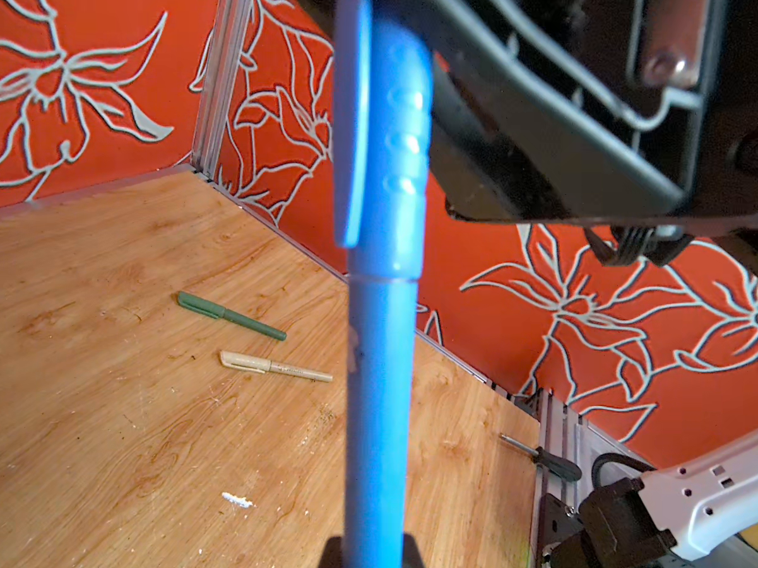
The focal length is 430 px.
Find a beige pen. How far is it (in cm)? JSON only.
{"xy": [239, 362], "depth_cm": 48.9}
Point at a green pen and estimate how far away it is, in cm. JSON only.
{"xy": [189, 301], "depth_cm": 52.1}
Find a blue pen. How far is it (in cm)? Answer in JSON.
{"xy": [382, 57], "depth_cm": 6.3}
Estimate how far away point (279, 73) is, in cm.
69.2
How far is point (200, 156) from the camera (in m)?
0.79
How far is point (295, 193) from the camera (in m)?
0.77
